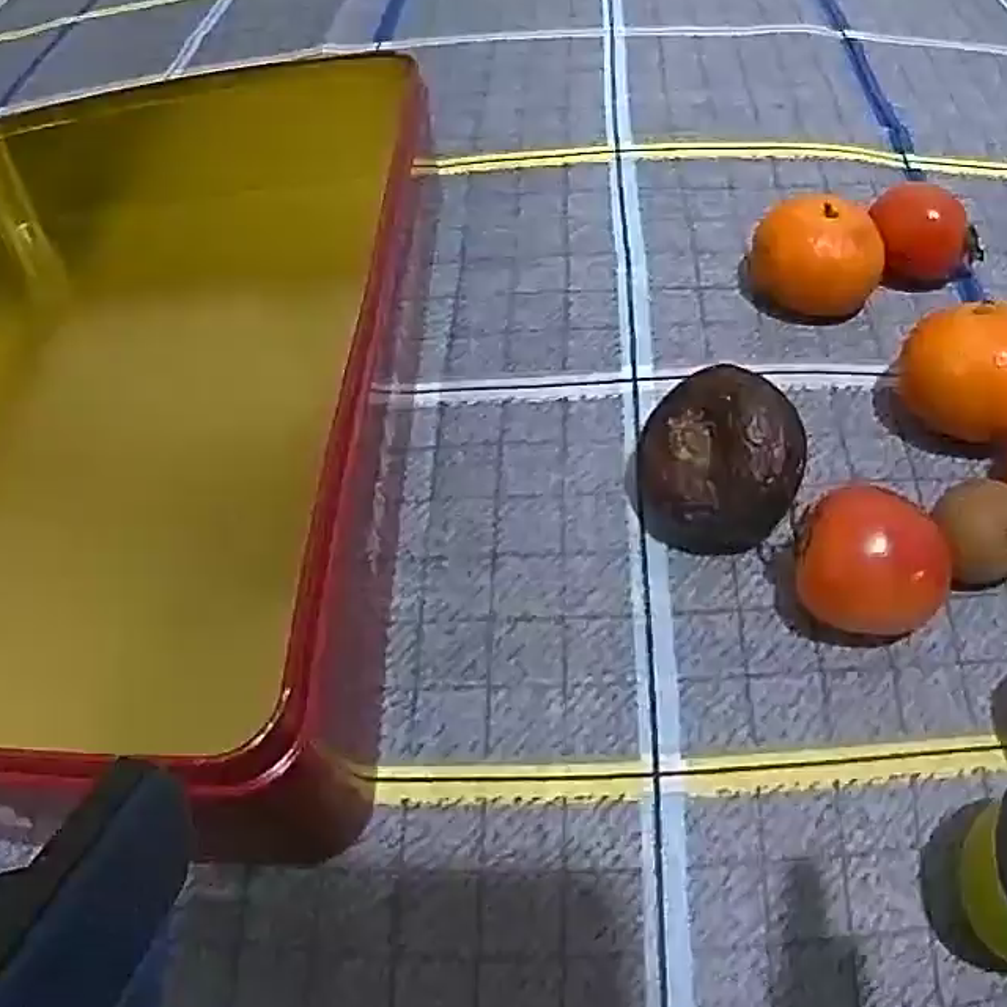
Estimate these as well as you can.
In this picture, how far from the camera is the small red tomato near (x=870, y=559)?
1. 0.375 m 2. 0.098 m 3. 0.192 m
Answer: 3.
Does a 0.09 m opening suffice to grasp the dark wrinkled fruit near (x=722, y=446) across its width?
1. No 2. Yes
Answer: 2.
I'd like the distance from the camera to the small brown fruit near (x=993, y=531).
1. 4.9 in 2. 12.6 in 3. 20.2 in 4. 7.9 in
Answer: 4.
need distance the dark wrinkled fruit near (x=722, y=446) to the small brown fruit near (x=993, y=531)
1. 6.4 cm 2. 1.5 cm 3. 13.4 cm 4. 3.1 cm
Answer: 1.
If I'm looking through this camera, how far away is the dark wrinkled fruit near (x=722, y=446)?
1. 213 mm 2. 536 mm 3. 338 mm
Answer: 1.
